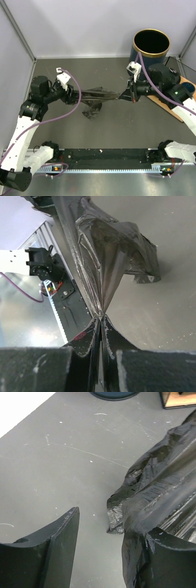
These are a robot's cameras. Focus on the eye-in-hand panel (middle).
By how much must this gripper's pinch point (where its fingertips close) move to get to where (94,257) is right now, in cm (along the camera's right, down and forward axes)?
(-0.6, -5.3, -1.0)

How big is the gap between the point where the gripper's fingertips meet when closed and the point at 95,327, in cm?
4.2

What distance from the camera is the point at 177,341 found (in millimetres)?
378

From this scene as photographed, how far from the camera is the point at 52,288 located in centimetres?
62.7

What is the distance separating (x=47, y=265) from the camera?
0.505m

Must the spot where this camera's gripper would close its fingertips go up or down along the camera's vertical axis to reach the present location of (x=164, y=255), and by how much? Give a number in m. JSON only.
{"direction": "up", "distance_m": 0.130}

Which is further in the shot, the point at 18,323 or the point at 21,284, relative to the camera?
the point at 21,284

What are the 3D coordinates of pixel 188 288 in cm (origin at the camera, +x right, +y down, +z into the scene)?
(22.7, -1.4, 39.2)

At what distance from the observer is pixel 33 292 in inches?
26.78

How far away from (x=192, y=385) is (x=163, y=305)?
1.363 feet

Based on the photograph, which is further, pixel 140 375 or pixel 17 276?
pixel 17 276

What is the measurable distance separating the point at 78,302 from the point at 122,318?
169 mm

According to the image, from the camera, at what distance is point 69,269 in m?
0.613

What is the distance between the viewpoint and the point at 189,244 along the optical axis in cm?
41.4

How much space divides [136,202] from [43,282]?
0.456 m

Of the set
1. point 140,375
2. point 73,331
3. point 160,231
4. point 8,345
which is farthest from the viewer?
point 8,345

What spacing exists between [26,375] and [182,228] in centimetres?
51.1

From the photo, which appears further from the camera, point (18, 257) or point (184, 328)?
point (18, 257)

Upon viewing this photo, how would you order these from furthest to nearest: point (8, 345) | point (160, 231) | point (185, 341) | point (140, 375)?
point (8, 345) → point (160, 231) → point (185, 341) → point (140, 375)

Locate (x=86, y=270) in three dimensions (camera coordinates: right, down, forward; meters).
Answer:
(-0.009, -0.020, 0.136)

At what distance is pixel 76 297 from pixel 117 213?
325 mm

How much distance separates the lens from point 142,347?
41.7cm

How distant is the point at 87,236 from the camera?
0.468ft

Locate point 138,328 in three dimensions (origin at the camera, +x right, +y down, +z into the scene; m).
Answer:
(0.111, 0.094, 0.434)

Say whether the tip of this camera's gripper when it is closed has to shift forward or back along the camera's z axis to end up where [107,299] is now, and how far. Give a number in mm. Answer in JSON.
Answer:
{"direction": "back", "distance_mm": 18}

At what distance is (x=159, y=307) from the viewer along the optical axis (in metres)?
0.418

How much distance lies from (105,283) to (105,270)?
0.039 ft
